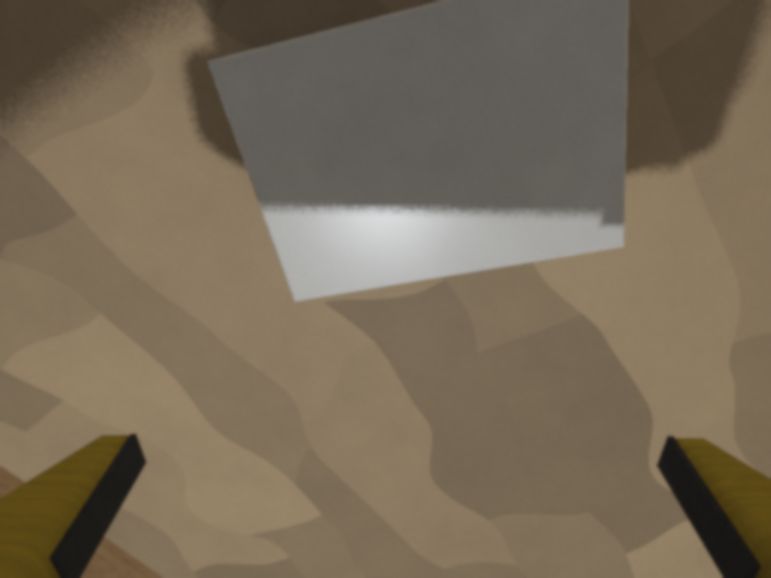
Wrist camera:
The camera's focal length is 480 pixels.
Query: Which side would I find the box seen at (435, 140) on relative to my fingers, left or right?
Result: right
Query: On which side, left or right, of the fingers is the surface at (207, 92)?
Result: left
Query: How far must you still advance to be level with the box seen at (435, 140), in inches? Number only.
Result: 2.8
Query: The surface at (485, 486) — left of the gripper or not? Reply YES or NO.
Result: NO.
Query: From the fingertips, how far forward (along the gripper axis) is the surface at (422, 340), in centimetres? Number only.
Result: 9.6
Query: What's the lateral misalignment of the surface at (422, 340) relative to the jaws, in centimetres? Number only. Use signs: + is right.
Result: +1.1
